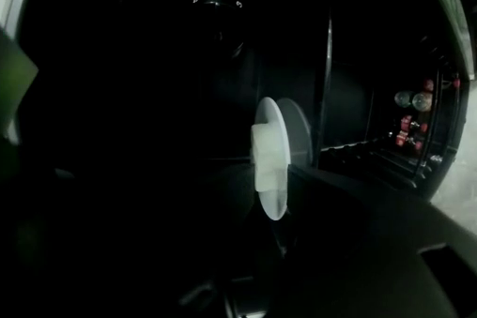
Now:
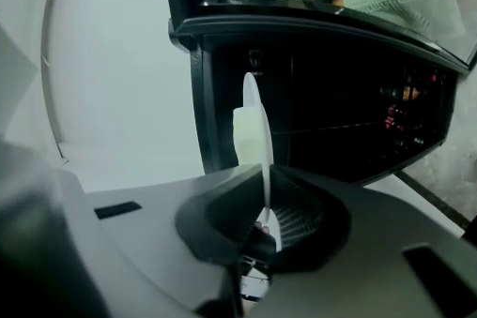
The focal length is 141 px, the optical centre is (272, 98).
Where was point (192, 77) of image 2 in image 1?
out of view
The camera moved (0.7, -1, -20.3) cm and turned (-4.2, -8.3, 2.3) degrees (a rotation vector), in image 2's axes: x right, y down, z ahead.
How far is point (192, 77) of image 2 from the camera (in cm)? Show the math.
In image 1: out of view, so can't triangulate
Estimated depth ≈ 20.3 cm
